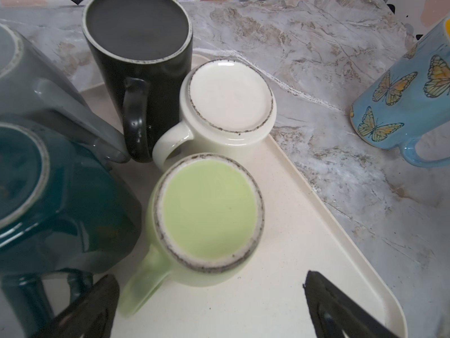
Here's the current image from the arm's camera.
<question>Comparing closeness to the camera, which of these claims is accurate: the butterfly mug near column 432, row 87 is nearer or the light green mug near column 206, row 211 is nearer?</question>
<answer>The light green mug is nearer.</answer>
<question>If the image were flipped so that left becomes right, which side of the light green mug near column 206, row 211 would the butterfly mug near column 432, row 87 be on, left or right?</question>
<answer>Left.</answer>
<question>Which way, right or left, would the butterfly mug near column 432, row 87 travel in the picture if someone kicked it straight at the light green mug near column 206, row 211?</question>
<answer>Left.</answer>
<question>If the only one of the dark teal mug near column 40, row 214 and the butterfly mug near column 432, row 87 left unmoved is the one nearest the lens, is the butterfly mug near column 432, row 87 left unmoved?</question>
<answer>No.</answer>
